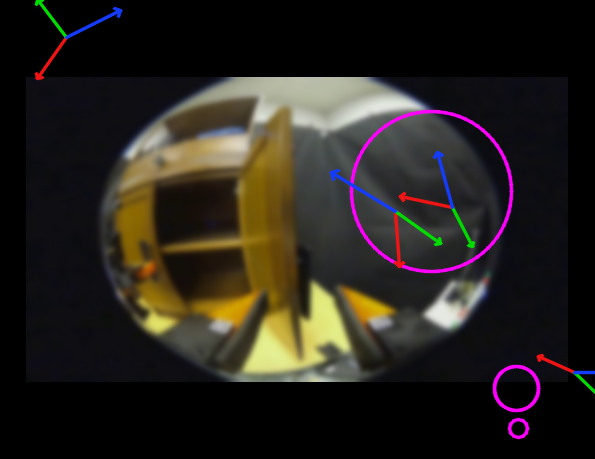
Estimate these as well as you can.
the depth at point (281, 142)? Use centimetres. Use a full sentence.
Seen from the camera, point (281, 142) lies at a depth of 9.1 centimetres.
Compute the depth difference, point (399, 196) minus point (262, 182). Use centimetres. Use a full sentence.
With point (262, 182) set to zero depth, point (399, 196) sits at 46.5 centimetres.
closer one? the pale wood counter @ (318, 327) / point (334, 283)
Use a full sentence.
Between point (334, 283) and the pale wood counter @ (318, 327), the nearer to the camera turns out to be the pale wood counter @ (318, 327).
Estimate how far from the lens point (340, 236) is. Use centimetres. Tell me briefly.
The range from the camera to point (340, 236) is 102.7 centimetres.
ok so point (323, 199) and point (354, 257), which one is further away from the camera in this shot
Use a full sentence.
Between point (323, 199) and point (354, 257), the greater distance from the camera belongs to point (323, 199).
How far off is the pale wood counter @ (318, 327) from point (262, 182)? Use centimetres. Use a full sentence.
The Euclidean distance from point (262, 182) to the pale wood counter @ (318, 327) measures 56.4 centimetres.
